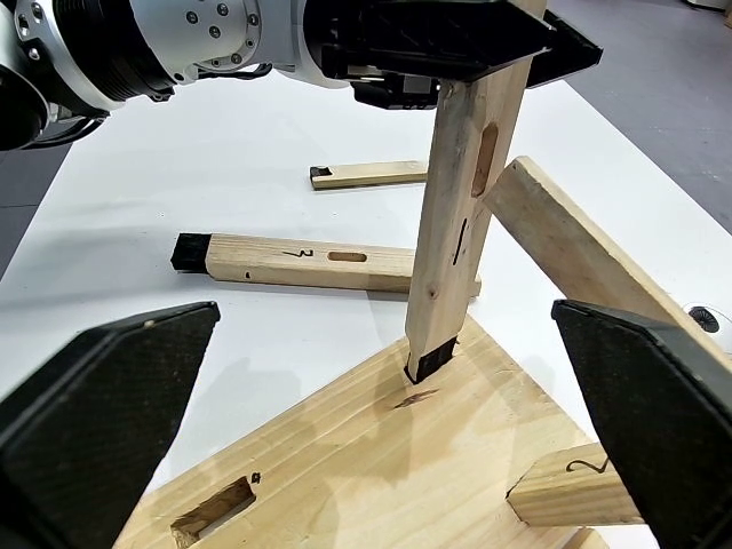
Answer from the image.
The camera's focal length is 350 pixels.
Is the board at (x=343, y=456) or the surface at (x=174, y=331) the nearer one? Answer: the surface at (x=174, y=331)
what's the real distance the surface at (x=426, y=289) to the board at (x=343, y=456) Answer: 10.3 cm
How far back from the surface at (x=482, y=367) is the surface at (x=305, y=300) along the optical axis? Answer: 4.8 cm
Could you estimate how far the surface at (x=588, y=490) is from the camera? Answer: 14.3 cm
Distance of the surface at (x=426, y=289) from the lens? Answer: 18.7 cm
